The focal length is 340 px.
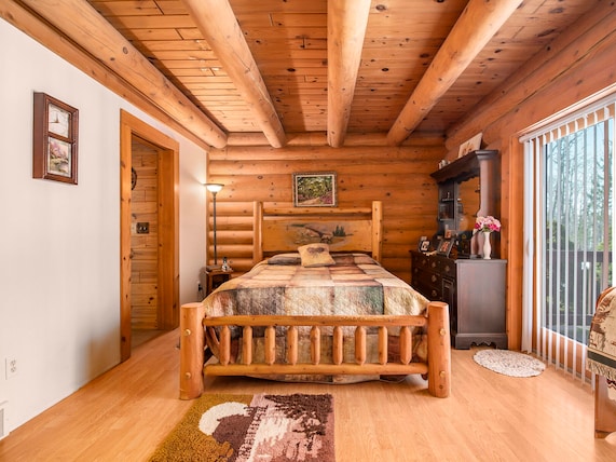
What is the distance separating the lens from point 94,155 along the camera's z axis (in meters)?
2.62

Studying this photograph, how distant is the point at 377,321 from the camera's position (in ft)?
7.31

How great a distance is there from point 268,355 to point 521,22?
2730 mm

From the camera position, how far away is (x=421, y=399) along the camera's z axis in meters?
2.17

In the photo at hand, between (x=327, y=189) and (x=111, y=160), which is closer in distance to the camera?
(x=111, y=160)

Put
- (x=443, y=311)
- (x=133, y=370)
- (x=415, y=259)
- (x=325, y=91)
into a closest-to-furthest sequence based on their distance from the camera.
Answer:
(x=443, y=311), (x=133, y=370), (x=325, y=91), (x=415, y=259)

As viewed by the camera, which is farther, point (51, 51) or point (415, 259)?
point (415, 259)

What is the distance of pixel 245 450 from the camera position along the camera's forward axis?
66.2 inches

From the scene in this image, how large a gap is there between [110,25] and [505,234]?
11.6 ft

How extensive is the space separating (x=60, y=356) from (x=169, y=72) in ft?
7.70

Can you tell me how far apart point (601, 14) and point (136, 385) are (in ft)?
12.5

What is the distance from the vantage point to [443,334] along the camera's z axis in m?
2.15

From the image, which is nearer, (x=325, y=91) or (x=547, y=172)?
(x=547, y=172)

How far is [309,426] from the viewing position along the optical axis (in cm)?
187

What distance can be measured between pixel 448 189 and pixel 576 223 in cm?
197

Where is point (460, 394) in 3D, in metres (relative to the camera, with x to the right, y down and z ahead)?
(1.01, 1.08, 2.22)

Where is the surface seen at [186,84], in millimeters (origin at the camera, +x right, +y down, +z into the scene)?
(-1142, -1376, 3256)

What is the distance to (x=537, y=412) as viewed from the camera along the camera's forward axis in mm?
1980

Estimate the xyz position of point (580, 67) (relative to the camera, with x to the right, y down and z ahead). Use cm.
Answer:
(180, -107, 219)

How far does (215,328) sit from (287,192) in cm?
273

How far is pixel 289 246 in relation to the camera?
4.49 meters

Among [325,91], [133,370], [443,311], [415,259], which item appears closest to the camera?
[443,311]

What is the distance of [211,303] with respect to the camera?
2.42 meters
